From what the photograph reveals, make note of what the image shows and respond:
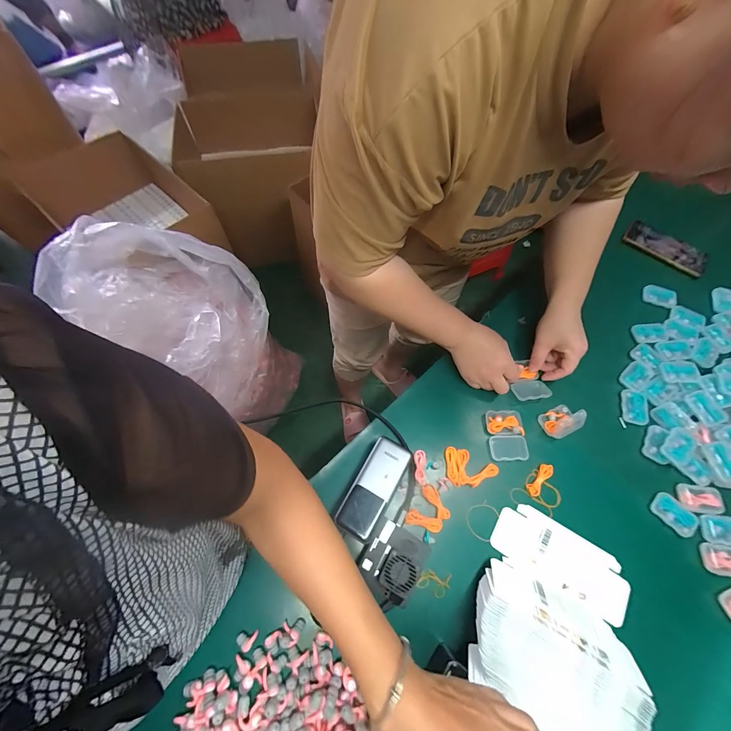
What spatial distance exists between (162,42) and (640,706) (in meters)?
3.154

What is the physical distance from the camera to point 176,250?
910mm

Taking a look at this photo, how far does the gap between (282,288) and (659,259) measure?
1.422m

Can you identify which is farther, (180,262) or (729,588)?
(180,262)

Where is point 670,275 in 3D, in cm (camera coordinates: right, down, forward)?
(61.2, -18.1, 64.3)

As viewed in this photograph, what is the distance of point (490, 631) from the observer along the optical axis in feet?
1.153

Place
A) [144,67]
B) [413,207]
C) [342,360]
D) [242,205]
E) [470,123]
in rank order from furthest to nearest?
[144,67]
[242,205]
[342,360]
[413,207]
[470,123]

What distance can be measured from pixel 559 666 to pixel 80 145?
2.035 meters

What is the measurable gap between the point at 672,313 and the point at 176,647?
0.869 m

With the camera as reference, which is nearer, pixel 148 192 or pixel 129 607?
pixel 129 607

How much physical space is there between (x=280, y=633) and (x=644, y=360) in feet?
2.296

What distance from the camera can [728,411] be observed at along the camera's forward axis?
0.511 metres

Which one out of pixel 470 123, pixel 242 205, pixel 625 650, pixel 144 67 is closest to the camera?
pixel 470 123

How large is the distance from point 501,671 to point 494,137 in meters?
0.532

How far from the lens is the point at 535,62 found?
243mm

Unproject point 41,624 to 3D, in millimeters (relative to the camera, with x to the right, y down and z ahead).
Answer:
(-136, 109, 135)

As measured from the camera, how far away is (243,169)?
45.78 inches

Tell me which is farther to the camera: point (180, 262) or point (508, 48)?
point (180, 262)

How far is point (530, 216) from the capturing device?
0.414 metres

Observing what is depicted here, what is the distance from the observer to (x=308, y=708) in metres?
0.340

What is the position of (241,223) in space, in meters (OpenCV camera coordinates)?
(-0.542, -0.617, 1.395)

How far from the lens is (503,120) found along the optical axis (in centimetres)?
27.7

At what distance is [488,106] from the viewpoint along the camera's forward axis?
0.849 ft
